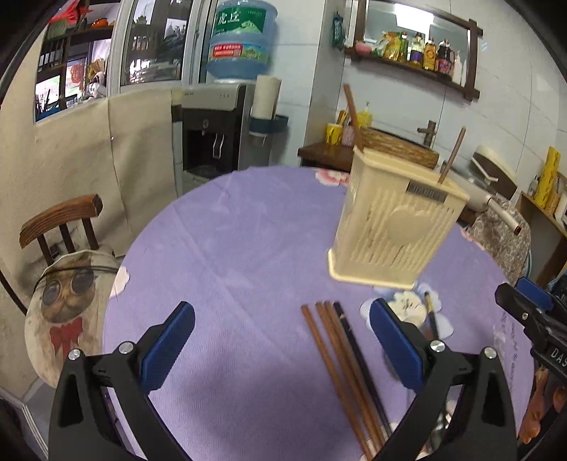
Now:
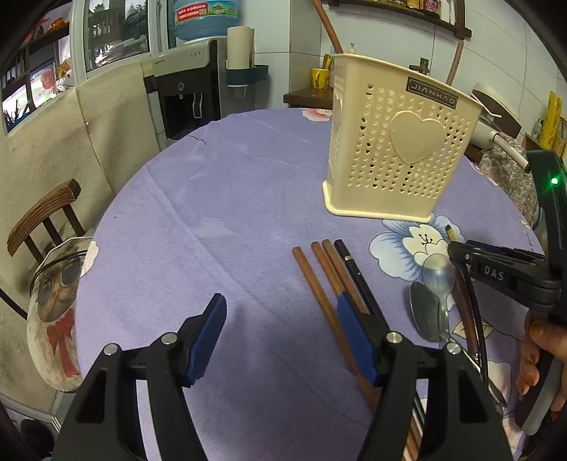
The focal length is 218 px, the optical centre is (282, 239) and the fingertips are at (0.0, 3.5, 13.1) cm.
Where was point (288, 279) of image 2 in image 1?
[297, 329]
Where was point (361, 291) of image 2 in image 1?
[351, 343]
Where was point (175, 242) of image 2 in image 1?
[205, 285]
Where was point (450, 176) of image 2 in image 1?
[435, 252]
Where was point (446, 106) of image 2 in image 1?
[436, 201]
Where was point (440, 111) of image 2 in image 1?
[431, 206]
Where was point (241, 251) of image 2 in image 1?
[261, 303]
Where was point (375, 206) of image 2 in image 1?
[369, 275]
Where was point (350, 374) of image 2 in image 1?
[338, 400]
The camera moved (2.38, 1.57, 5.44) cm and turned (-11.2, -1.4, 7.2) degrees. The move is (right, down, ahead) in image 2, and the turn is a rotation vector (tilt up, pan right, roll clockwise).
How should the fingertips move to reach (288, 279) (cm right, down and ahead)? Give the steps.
In image 1: (297, 329)
Lens distortion: too large to triangulate
Depth ≈ 16.9 cm
Right of the camera = (x - centre x) * depth / focal length = (288 - 282) * 16.9 / 218 = 0.5 cm
Down from the camera = (y - centre y) * depth / focal length = (279 - 239) * 16.9 / 218 = 3.1 cm
From the fingertips = (right, down, depth) - fingertips = (0.5, 3.1, 16.9) - (0.0, 3.5, 13.1) = (0.5, -0.4, 3.8) cm
Would closing now pinch that exact spot? no
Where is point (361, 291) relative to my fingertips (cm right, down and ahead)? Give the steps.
In image 1: (351, 343)
Lens distortion: too large to triangulate
Depth ≈ 15.8 cm
Right of the camera ≈ 6.1 cm
Down from the camera ≈ 4.1 cm
From the fingertips = (right, down, depth) - fingertips = (6.1, 4.1, 15.8) - (0.0, 3.5, 13.1) = (6.1, 0.6, 2.7) cm
Would closing now pinch that exact spot? no
